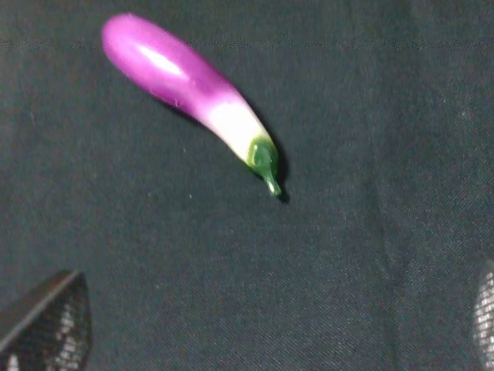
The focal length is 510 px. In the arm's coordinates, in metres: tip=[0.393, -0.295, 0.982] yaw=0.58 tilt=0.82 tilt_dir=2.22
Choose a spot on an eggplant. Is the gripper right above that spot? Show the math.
Eggplant: at (180, 75)
Going straight down, the gripper lands at: (283, 364)
Error right in the picture ≈ -0.072 m
Error up in the picture ≈ 0.195 m
Picture right, in the arm's axes = (cos(yaw), sin(yaw)) = (cos(0.58), sin(0.58)) = (0.836, 0.548)
Picture up, in the arm's axes = (-sin(yaw), cos(yaw)) = (-0.548, 0.836)
Move = error right × picture right + error up × picture up = -0.072 × (0.836, 0.548) + 0.195 × (-0.548, 0.836) = (-0.167, 0.124) m
Goal = tip + move = (0.393, -0.295) + (-0.167, 0.124) = (0.226, -0.171) m
Length of the move = √((-0.167)² + 0.124²) = 0.208 m
Lined up (within 0.02 m)? 0.208 ≥ 0.02, so no
